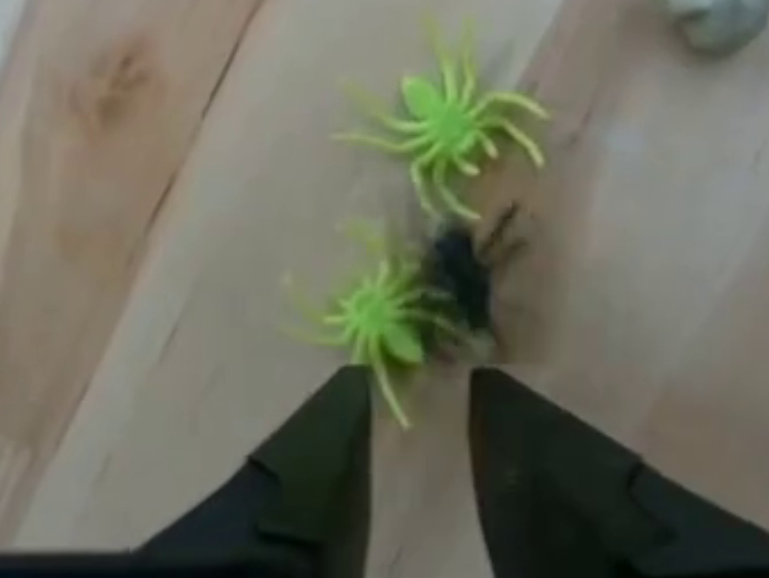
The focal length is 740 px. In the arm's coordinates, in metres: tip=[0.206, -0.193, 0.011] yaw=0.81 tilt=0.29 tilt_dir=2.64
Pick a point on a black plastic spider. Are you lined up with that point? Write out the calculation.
Black plastic spider: pixel (467, 281)
Spot straight below the gripper: (421, 373)
Gap right in the picture ≈ 0.007 m
Gap up in the picture ≈ 0.015 m
Picture right, in the arm's axes = (cos(yaw), sin(yaw)) = (cos(0.81), sin(0.81)) = (0.689, 0.724)
Picture up, in the arm's axes = (-sin(yaw), cos(yaw)) = (-0.724, 0.689)
Move = gap right * picture right + gap up * picture up = 0.007 * (0.689, 0.724) + 0.015 * (-0.724, 0.689) = (-0.006, 0.015) m
New position = tip + move = (0.206, -0.193) + (-0.006, 0.015) = (0.200, -0.178) m
Distance to move = sqrt((-0.006)^2 + 0.015^2) = 0.016 m
Lined up (within 0.02 m)? 0.016 < 0.02, so yes
